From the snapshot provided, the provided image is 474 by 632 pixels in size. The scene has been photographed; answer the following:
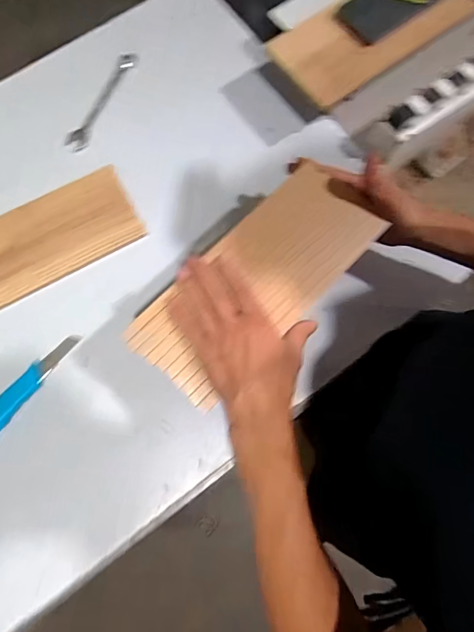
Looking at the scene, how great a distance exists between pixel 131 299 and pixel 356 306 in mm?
319

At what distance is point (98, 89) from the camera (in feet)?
2.107

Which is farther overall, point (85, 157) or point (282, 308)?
point (85, 157)

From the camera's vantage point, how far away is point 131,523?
53.6 centimetres

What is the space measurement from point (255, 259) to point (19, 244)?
1.160 feet

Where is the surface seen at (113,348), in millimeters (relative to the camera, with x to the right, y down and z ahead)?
(-170, 42, 559)

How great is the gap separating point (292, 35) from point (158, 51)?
0.788 feet

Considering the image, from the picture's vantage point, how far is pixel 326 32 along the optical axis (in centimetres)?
55.4

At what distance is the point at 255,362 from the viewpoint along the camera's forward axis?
38.9 cm

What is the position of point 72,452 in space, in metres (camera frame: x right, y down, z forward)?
(-0.216, 0.175, 0.549)

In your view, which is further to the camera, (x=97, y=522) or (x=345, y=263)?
(x=97, y=522)

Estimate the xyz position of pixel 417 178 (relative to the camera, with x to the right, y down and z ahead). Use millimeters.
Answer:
(717, -556, 1617)

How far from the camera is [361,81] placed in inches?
21.58

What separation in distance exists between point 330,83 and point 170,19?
334 millimetres

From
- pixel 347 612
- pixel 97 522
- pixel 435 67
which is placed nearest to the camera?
pixel 347 612

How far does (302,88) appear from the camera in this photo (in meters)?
0.554

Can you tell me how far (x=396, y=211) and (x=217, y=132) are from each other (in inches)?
12.62

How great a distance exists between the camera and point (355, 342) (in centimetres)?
58.9

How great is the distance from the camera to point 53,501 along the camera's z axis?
1.760ft

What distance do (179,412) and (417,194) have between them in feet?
4.712

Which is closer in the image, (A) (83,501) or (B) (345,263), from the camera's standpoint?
(B) (345,263)

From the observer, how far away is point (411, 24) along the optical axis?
567mm

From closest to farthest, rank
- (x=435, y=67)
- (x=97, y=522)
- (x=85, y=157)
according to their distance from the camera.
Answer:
(x=97, y=522) → (x=85, y=157) → (x=435, y=67)
